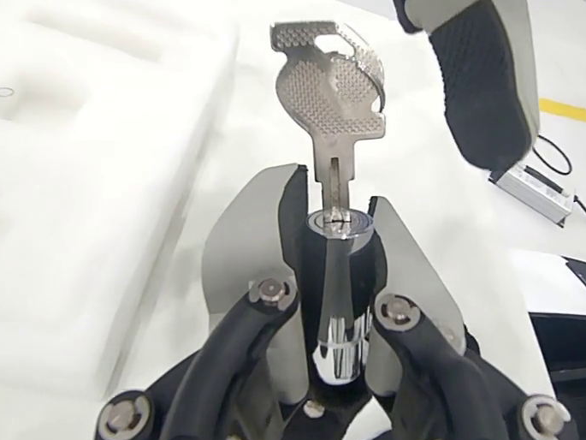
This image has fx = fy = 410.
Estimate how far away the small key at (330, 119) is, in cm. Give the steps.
Physical size: about 2.4 cm
Edge pixels: (297, 123), (383, 114)
Size in the image = sqrt((383 - 297)^2 + (123 - 114)^2) = 86 px
Distance = focal length * physical size / size in the image = 410 * 2.4 / 86 = 11.4 cm
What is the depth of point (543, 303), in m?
0.645
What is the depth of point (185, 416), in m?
0.067
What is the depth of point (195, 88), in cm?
30.6
